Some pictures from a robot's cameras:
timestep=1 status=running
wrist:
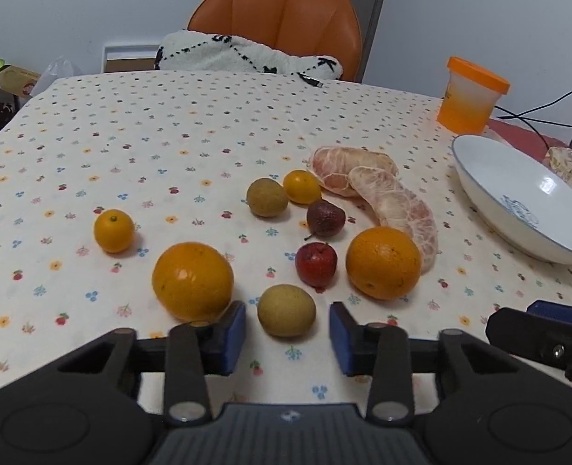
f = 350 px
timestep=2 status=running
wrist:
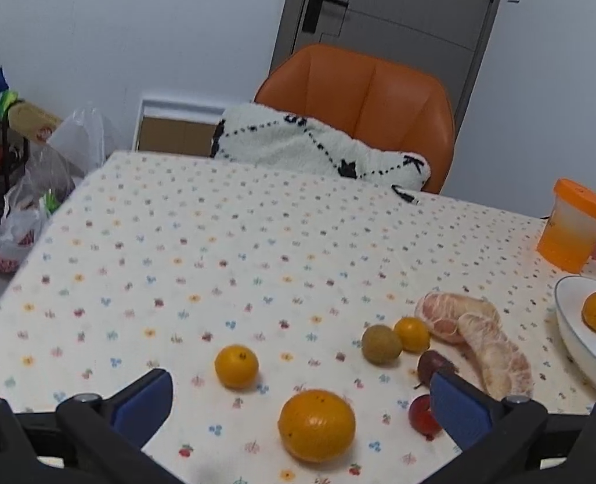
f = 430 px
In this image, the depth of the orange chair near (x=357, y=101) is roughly 1.00 m.
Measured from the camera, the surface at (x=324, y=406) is 0.20 m away.
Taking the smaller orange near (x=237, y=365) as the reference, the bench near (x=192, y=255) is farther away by 0.12 m.
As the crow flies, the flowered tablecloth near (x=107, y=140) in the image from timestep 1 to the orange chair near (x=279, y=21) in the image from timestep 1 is 0.77 m.
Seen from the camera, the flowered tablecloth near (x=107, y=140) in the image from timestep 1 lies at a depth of 0.28 m.
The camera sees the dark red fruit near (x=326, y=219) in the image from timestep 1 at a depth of 0.22 m.
